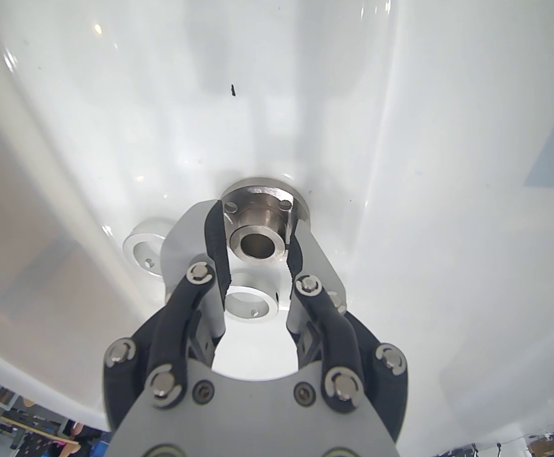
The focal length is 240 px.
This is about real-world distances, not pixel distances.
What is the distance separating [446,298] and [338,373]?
16.4 cm

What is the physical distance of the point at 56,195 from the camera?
14.2cm

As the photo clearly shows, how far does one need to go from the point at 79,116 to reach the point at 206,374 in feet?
0.445

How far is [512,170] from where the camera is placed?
120 millimetres

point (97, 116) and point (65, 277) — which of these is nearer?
point (97, 116)

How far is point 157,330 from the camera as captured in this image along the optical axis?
0.224ft

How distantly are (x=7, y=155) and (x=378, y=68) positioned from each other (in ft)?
0.669

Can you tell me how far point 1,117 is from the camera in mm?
107

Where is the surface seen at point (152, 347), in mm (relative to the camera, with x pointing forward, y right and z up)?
(65, -36, -34)

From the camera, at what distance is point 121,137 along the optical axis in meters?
0.116

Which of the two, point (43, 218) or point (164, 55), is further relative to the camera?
point (43, 218)

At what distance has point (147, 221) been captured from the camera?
0.497ft

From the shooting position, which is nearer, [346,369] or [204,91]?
[346,369]

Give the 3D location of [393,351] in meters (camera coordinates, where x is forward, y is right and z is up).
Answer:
(0.076, 0.036, -0.038)

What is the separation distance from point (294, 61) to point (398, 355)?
11.2 cm

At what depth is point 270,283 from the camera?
180 millimetres

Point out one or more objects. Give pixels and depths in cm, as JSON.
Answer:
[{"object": "flanged steel bushing", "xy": [262, 232], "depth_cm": 12.4}, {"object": "white plastic bin", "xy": [392, 109], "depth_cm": 10.6}]

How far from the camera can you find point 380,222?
0.144 m
